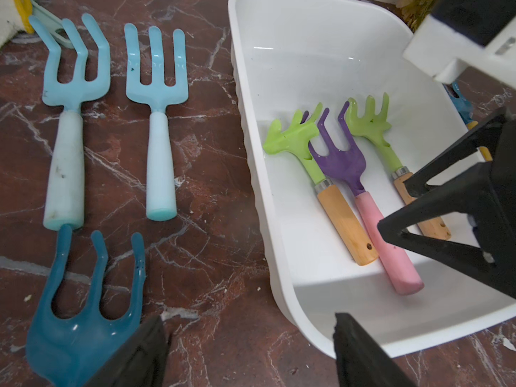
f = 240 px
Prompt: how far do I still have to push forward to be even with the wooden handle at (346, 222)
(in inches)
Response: 5.5 inches.

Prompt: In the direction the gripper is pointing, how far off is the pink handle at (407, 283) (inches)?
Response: 4.1 inches.

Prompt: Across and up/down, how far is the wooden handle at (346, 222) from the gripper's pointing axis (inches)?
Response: 3.9 inches right, 1.9 inches down.

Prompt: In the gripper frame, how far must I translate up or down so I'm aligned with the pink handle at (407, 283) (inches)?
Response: 3.5 inches down.

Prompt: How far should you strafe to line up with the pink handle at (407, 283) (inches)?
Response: 6.0 inches right.

